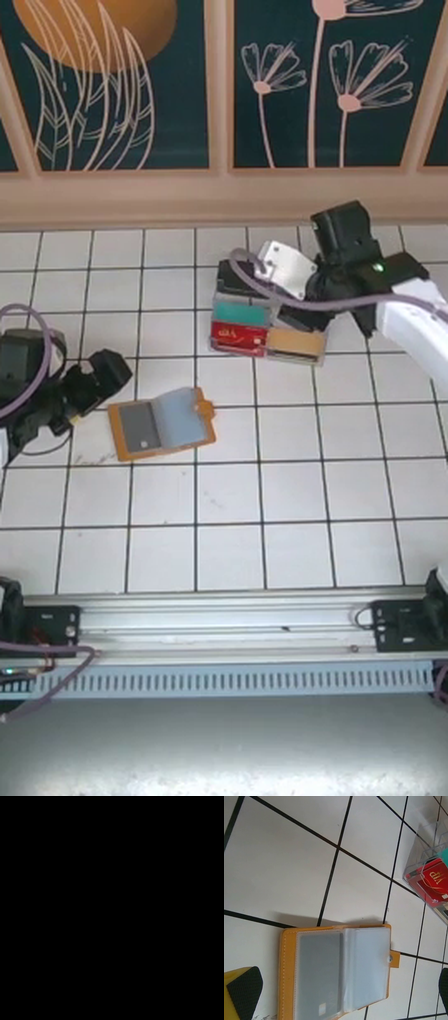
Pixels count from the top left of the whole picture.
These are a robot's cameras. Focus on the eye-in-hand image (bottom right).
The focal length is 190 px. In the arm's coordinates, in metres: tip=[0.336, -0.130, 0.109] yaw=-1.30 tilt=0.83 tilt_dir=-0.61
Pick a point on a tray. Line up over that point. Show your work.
Tray: at (425, 842)
Where the gripper would land: (287, 951)
Gap right in the image ≈ 0.253 m
Gap up in the image ≈ 0.160 m
Image right, in the arm's axes = (cos(yaw), sin(yaw)) = (cos(-1.30), sin(-1.30)) = (0.267, -0.964)
Image up, in the arm's axes = (-sin(yaw), cos(yaw)) = (0.964, 0.267)
Move = gap right × image right + gap up × image up = 0.253 × (0.267, -0.964) + 0.160 × (0.964, 0.267) = (0.222, -0.201) m
Target = tip + move = (0.336, -0.130) + (0.222, -0.201) = (0.558, -0.331) m
Distance to move = √(0.222² + (-0.201)²) = 0.299 m
Lined up to begin with (within 0.02 m)? 0.299 ≥ 0.02, so no
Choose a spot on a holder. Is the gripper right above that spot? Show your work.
Holder: at (335, 973)
Where the gripper would land: (287, 951)
Gap right in the image ≈ 0.055 m
Gap up in the image ≈ -0.031 m
Image right, in the arm's axes = (cos(yaw), sin(yaw)) = (cos(-1.30), sin(-1.30)) = (0.267, -0.964)
Image up, in the arm's axes = (-sin(yaw), cos(yaw)) = (0.964, 0.267)
Move = gap right × image right + gap up × image up = 0.055 × (0.267, -0.964) + (-0.031) × (0.964, 0.267) = (-0.015, -0.061) m
Target = tip + move = (0.336, -0.130) + (-0.015, -0.061) = (0.321, -0.191) m
Distance to move = √((-0.015)² + (-0.061)²) = 0.063 m
Lined up (within 0.02 m)? 0.063 ≥ 0.02, so no
